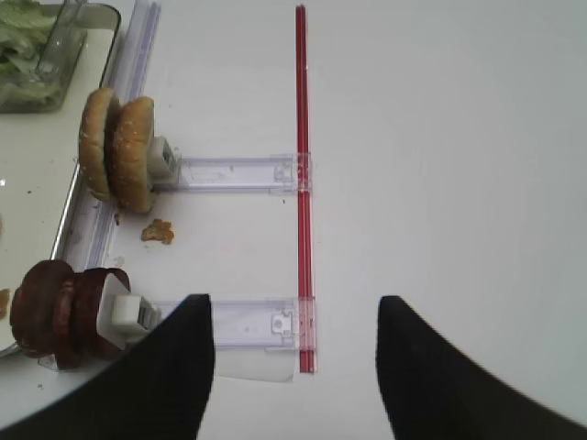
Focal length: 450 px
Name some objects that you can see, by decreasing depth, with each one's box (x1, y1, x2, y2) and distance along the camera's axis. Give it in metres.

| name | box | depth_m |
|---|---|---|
| metal tray | [0, 4, 121, 358] | 0.477 |
| green lettuce | [0, 0, 60, 104] | 0.437 |
| clear plastic lettuce container | [0, 0, 86, 113] | 0.435 |
| red stick | [296, 6, 315, 373] | 0.354 |

